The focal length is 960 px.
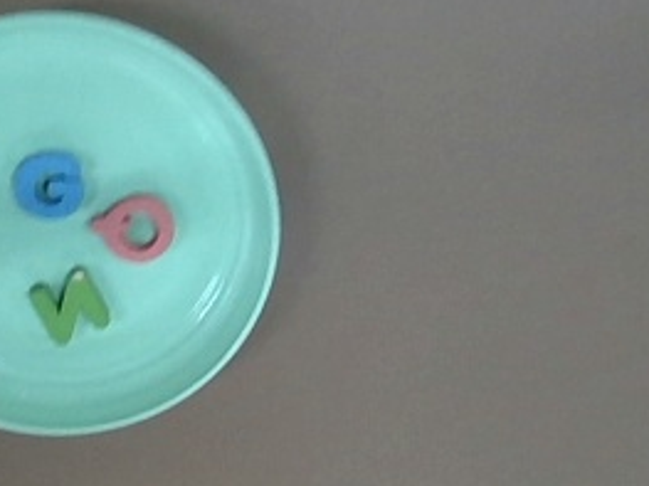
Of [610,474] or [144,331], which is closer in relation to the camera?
[144,331]

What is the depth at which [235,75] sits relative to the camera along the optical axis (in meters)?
0.425

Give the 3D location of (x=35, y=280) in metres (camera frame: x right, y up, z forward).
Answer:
(-0.136, -0.018, 0.438)

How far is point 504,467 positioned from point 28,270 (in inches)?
10.71

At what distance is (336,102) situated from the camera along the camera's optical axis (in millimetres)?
439

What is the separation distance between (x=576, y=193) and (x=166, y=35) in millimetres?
210

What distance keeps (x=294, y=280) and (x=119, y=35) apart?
148 millimetres

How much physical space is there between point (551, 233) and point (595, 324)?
5.8cm

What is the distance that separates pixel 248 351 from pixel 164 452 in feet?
0.233

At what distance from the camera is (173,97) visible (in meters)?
0.416

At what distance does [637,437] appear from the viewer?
53.6 cm

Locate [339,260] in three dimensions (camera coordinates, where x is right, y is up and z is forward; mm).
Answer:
(6, -8, 467)

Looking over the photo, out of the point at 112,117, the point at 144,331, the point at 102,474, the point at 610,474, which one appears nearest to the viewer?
the point at 112,117

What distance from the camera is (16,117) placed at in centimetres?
40.9

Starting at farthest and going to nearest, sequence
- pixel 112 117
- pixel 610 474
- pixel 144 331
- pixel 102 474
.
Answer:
pixel 610 474 > pixel 102 474 > pixel 144 331 > pixel 112 117

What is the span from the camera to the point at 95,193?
0.429 m

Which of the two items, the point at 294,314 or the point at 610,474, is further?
the point at 610,474

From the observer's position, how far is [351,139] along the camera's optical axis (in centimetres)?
44.6

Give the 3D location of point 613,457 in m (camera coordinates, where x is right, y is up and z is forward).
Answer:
(0.151, -0.114, 0.538)

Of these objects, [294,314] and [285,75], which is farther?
[294,314]

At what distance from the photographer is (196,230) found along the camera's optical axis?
0.444 m

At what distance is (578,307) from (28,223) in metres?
0.274

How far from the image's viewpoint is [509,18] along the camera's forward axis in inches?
17.29
